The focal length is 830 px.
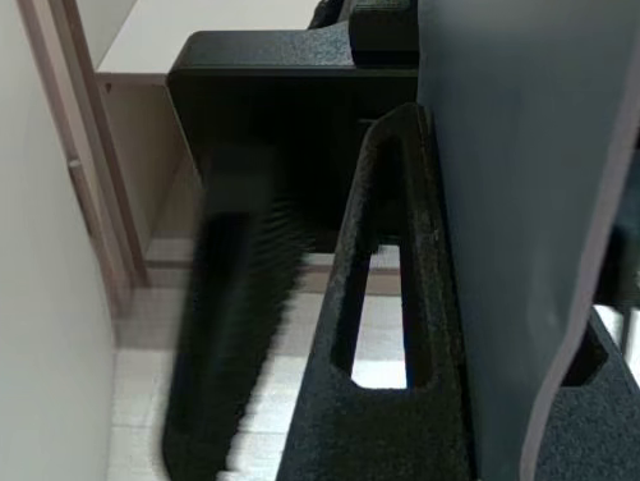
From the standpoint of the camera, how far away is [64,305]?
982 millimetres

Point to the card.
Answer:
[548,18]

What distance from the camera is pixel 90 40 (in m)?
1.026

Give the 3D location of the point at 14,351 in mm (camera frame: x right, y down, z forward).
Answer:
(-279, 100, 784)

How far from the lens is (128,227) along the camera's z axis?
1.191 m

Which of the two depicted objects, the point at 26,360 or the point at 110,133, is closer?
the point at 26,360

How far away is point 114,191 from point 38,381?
1.190 ft

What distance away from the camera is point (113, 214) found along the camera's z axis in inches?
45.93

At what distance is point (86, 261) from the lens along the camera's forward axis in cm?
109.9

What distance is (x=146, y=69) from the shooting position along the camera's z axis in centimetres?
108.3

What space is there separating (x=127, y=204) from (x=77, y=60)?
22.9 cm

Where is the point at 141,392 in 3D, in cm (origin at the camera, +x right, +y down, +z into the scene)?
(-24.7, 20.8, 118.8)

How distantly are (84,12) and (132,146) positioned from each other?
235 mm

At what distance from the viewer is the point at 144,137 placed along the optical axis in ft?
4.074

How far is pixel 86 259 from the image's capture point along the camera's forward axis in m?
1.101

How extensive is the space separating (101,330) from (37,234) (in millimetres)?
276
